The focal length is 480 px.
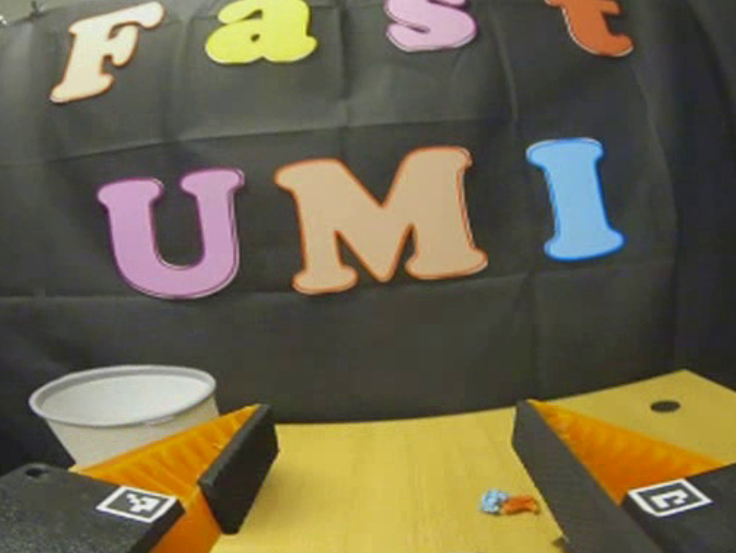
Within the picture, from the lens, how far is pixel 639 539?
57mm

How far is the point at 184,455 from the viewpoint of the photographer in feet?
0.344

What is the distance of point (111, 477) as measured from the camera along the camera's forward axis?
8.8 cm

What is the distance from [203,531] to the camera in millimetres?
84

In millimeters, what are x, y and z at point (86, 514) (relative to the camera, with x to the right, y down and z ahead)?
(-53, 52, 63)

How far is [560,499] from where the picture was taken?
0.102 metres

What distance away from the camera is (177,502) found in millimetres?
76

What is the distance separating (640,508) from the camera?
6.5 cm

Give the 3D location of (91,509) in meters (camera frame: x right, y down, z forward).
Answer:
(-0.053, 0.052, 0.065)

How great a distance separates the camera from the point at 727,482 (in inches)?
2.42

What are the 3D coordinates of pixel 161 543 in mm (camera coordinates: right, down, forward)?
(-38, 57, 65)

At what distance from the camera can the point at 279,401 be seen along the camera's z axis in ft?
2.233
